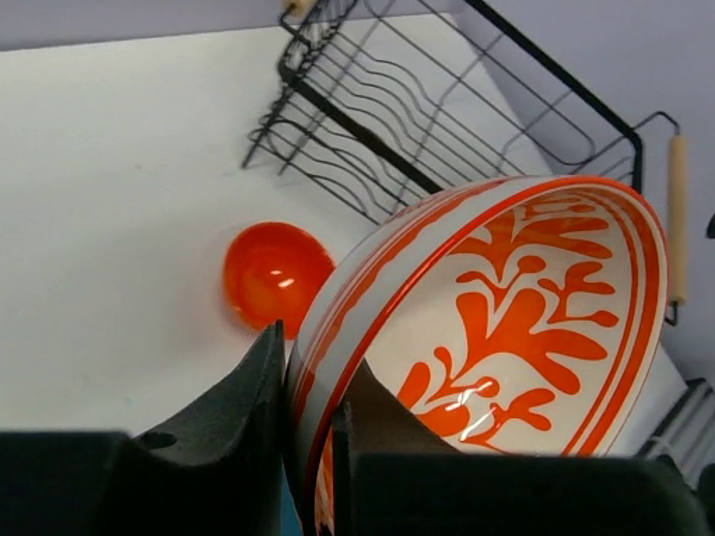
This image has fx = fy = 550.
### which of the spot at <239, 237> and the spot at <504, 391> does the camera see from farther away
spot at <239, 237>

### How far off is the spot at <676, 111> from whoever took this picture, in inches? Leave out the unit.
29.9

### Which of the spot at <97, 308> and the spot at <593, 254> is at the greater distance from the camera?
spot at <97, 308>

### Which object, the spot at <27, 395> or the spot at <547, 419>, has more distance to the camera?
spot at <27, 395>

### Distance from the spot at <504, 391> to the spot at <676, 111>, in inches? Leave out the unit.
29.4

